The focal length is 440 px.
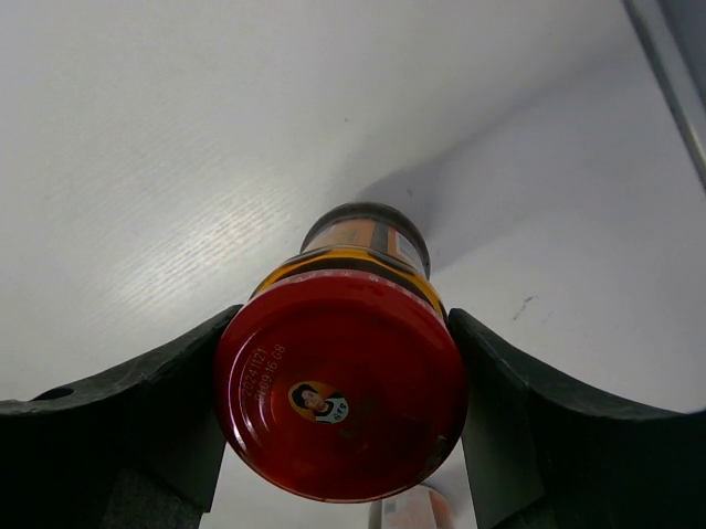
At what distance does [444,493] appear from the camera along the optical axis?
31.2 cm

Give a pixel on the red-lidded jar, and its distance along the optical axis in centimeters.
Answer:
[332, 353], 10.9 centimeters

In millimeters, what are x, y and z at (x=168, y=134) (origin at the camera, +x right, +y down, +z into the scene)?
(-108, -77, 256)

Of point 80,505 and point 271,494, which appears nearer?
point 80,505

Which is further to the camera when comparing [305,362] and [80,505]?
[305,362]

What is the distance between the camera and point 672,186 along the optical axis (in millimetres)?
241

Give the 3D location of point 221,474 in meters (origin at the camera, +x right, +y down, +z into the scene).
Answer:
(-0.098, 0.156, 0.323)

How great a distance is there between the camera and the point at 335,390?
0.111 meters

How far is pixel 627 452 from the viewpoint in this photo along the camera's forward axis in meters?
0.048

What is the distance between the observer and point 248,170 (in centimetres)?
25.8

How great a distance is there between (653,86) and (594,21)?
0.048m

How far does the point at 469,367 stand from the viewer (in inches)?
4.52

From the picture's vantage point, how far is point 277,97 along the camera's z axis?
245 mm

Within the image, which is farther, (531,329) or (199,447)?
(531,329)

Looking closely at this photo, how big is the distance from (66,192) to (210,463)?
23.2cm

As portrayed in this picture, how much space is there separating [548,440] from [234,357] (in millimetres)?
75

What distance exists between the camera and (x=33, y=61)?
0.251 metres

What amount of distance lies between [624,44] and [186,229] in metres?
0.269
